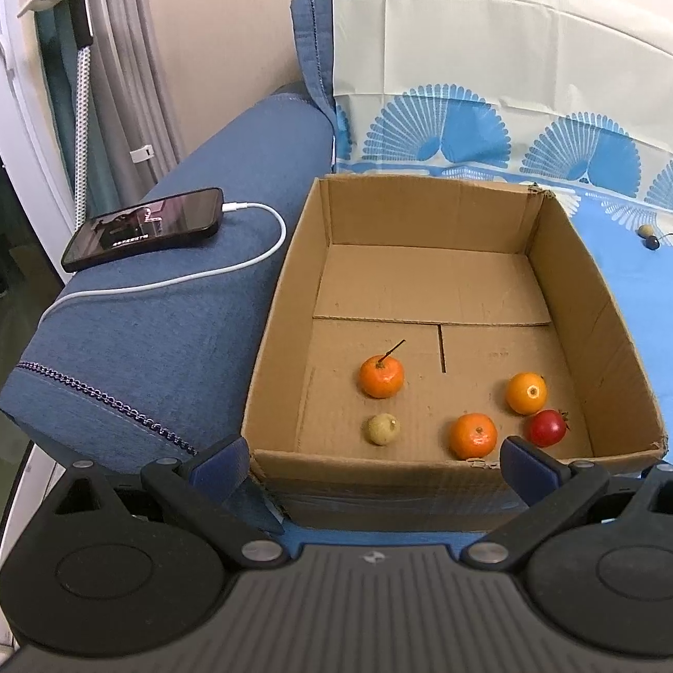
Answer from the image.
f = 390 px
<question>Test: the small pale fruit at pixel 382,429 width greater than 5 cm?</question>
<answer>no</answer>
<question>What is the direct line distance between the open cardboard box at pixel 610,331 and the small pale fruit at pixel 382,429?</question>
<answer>21.2 cm</answer>
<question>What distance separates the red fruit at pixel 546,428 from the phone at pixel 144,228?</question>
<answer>39.0 cm</answer>
